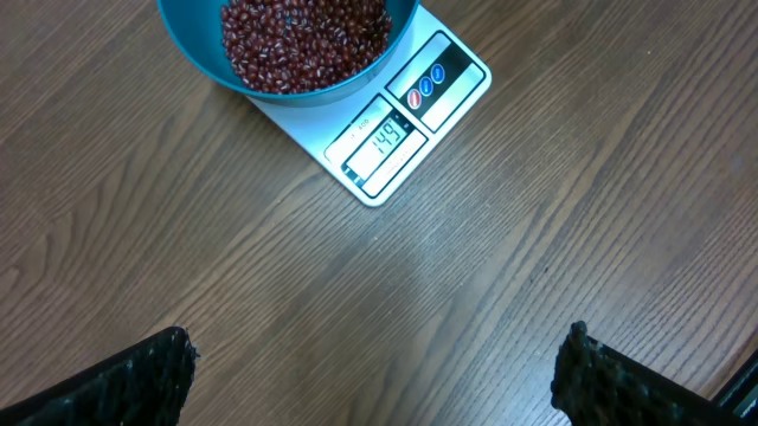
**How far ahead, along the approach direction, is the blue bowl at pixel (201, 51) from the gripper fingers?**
20.4 cm

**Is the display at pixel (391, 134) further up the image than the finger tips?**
yes

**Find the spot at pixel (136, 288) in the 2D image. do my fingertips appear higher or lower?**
lower

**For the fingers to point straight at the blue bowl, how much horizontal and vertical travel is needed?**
left 11.9 cm; up 5.8 cm

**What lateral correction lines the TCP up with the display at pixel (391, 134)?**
right 0.8 cm

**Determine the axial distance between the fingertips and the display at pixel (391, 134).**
23.8 cm

